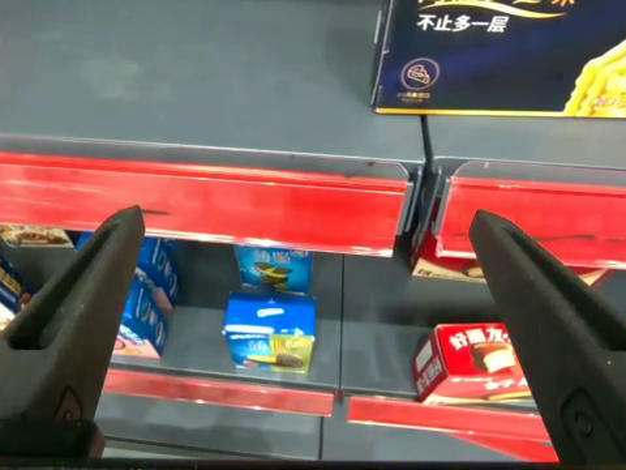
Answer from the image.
pixel [408, 364] distance to camera = 0.536 m
dist pixel [142, 139] to pixel [202, 169] = 0.034 m
pixel [16, 193] z-depth = 0.209 m
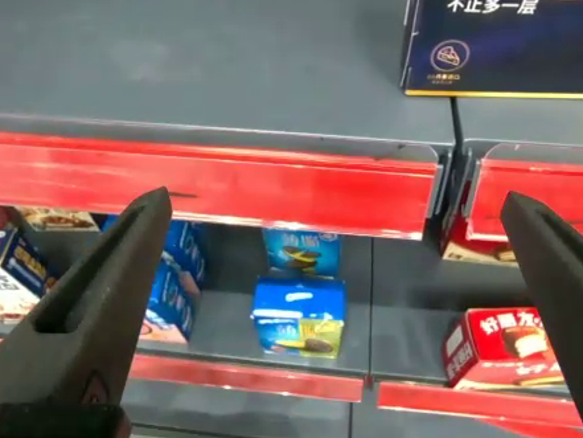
pixel [98, 131] distance to camera = 0.215 m
dist pixel [4, 242] to pixel [245, 150] = 0.423 m
pixel [4, 242] z-depth = 0.497 m
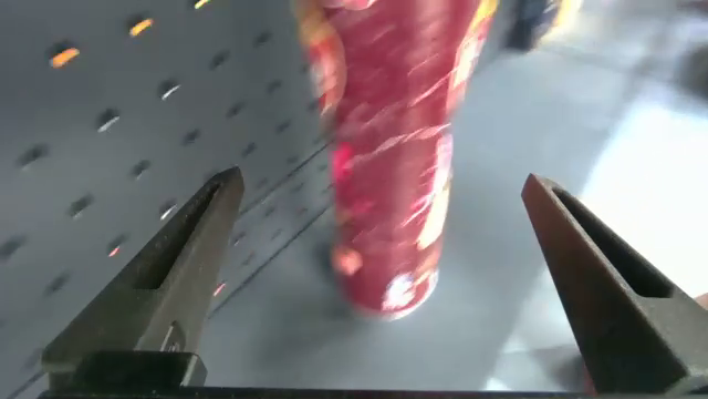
pixel [594, 133] distance to camera = 0.341 m
dist pixel [95, 274] to pixel [195, 124] = 0.077 m
pixel [76, 30] z-depth = 0.112 m
